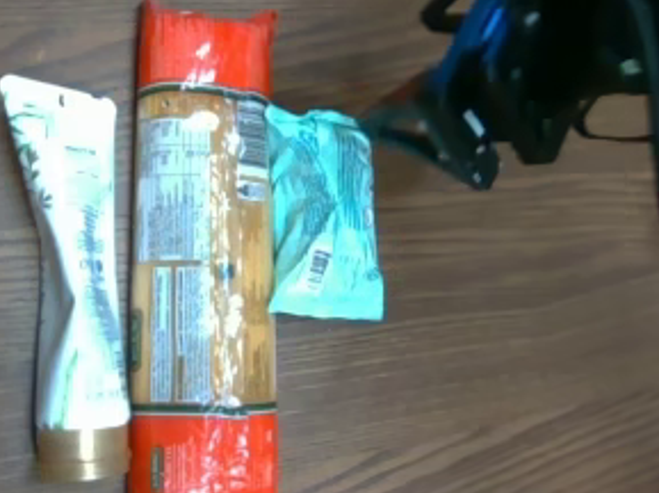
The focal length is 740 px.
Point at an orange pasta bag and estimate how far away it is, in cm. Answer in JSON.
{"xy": [201, 322], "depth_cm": 40.5}
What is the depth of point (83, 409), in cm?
37.2
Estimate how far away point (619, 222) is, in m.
0.545
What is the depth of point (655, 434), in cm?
53.1
